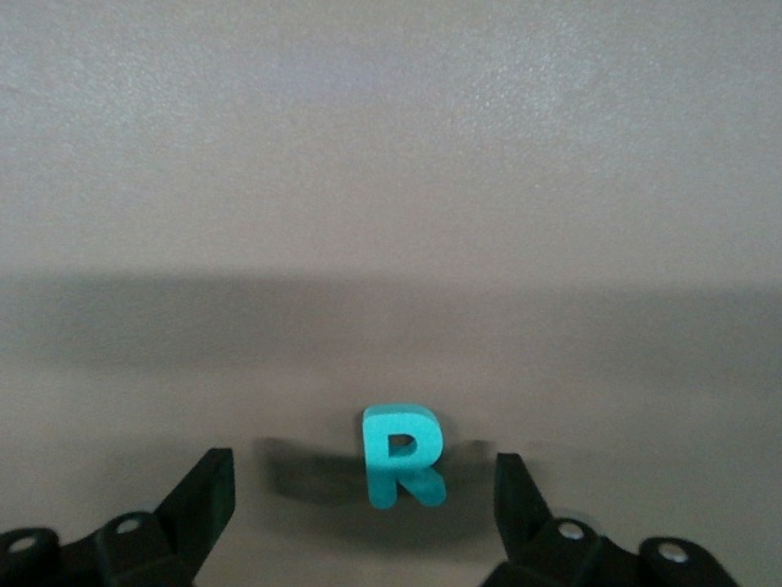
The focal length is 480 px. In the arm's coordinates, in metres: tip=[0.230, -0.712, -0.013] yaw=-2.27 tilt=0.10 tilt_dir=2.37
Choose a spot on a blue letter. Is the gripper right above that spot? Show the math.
Blue letter: pixel (392, 464)
Going straight down, the gripper lands at: (365, 477)
Offset right in the picture ≈ 0.010 m
Offset up in the picture ≈ 0.012 m
Picture right, in the arm's axes = (cos(yaw), sin(yaw)) = (cos(-2.27), sin(-2.27)) = (-0.644, -0.765)
Picture up, in the arm's axes = (-sin(yaw), cos(yaw)) = (0.765, -0.644)
Move = offset right × picture right + offset up × picture up = 0.010 × (-0.644, -0.765) + 0.012 × (0.765, -0.644) = (0.003, -0.015) m
New position = tip + move = (0.230, -0.712) + (0.003, -0.015) = (0.233, -0.727) m
Distance to move = √(0.003² + (-0.015)²) = 0.015 m
Lined up (within 0.02 m)? 0.015 < 0.02, so yes
